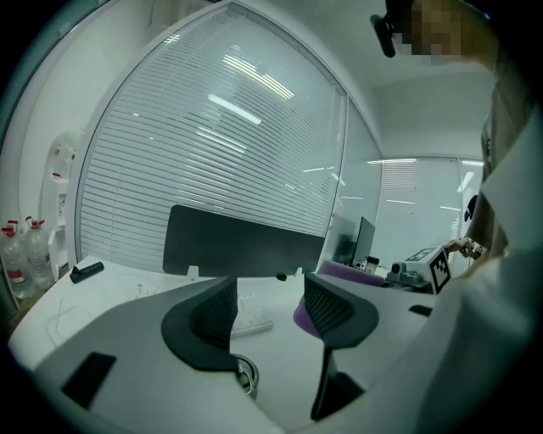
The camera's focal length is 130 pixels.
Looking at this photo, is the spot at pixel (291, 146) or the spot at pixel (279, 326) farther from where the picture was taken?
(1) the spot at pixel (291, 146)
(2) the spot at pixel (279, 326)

1

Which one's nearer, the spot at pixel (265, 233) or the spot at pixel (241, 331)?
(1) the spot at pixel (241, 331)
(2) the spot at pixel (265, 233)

1

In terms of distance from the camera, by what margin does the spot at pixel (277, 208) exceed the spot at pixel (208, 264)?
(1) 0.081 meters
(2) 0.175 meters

2

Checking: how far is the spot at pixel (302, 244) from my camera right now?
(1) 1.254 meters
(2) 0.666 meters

2

